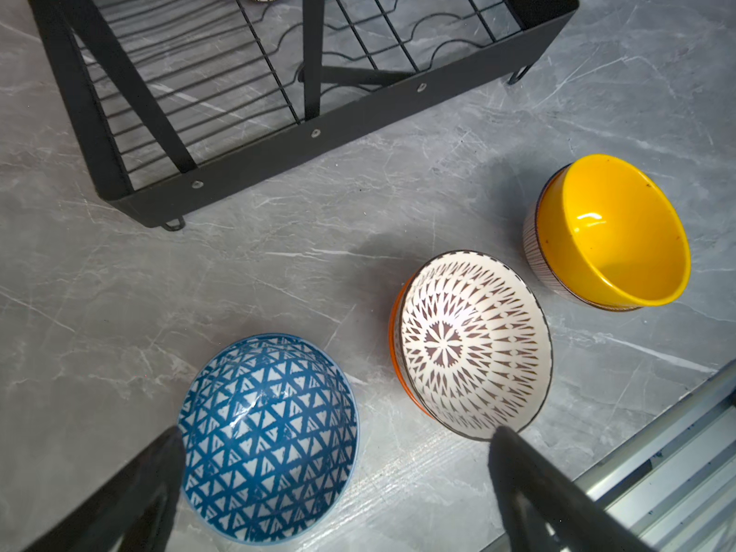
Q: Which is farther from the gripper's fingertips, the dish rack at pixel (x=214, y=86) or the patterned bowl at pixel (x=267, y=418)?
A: the dish rack
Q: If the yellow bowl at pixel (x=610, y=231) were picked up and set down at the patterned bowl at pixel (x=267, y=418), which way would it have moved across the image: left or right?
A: left
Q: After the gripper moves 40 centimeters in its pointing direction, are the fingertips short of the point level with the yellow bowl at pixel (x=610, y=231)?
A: no
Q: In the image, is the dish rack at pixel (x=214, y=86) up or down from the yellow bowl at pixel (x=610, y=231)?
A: up
